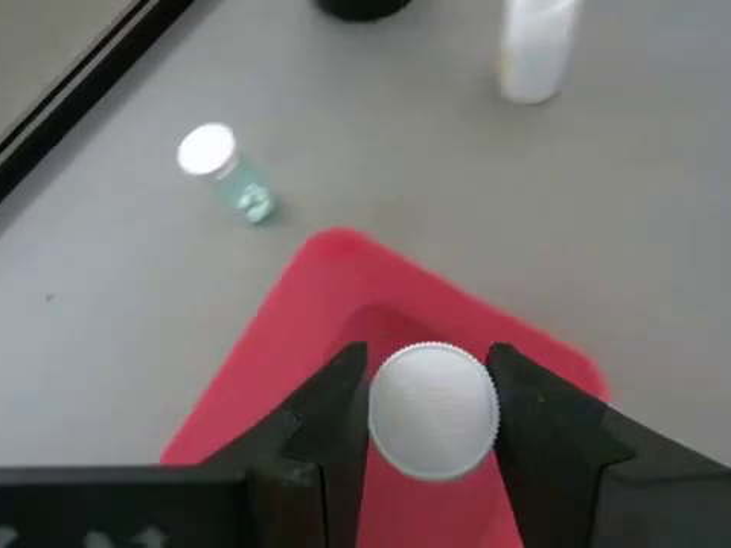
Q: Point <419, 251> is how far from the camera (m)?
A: around 0.242 meters
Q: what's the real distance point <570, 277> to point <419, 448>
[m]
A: around 0.154 meters
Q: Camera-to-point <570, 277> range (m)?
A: around 0.215 meters
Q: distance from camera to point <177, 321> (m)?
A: around 0.269 meters
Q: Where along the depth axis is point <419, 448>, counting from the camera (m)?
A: around 0.088 meters
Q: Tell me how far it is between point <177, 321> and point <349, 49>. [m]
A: around 0.191 meters
